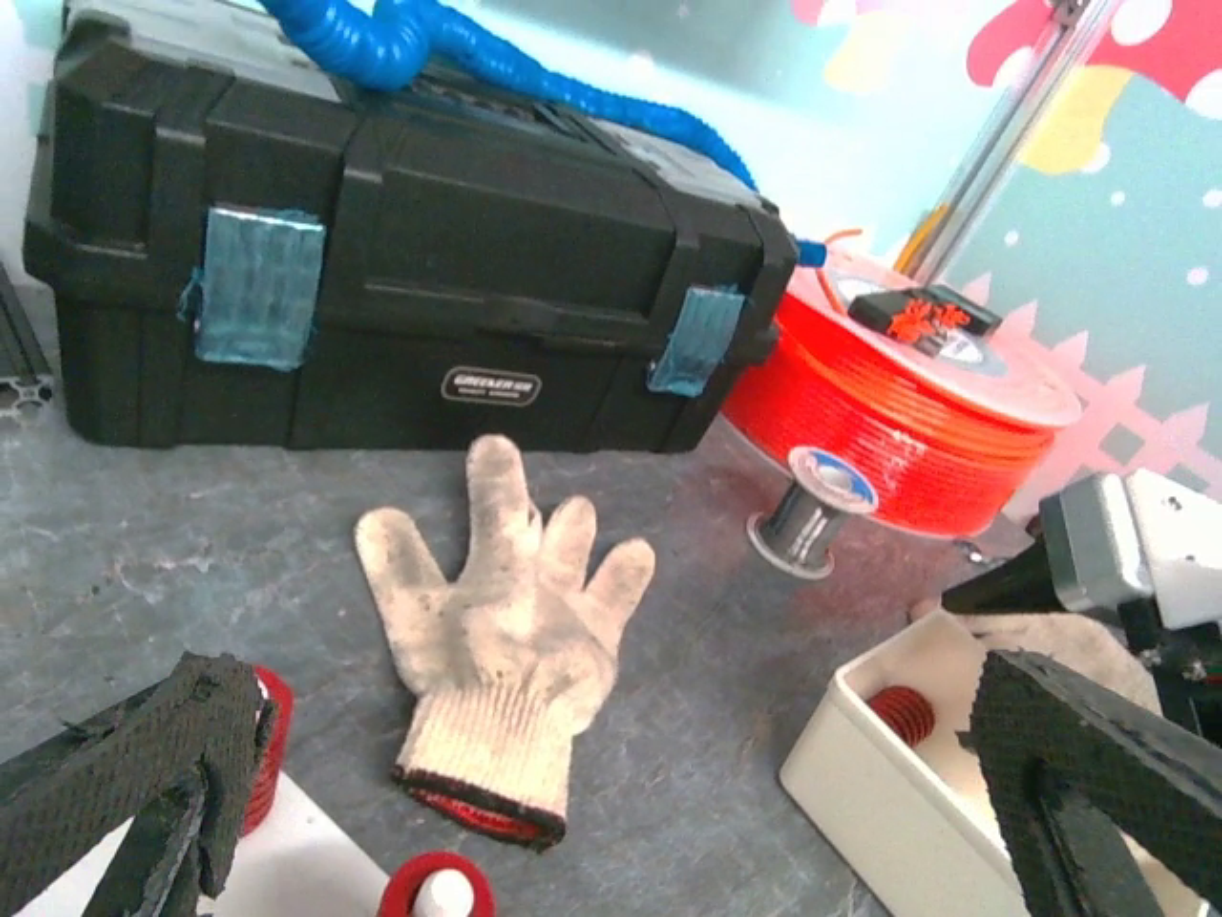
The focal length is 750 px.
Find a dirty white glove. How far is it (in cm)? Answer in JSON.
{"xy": [506, 650], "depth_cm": 31.5}
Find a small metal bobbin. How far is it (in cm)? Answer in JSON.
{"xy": [829, 491], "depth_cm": 46.8}
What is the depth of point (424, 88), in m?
0.40
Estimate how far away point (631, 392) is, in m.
0.50
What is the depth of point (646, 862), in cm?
29.5
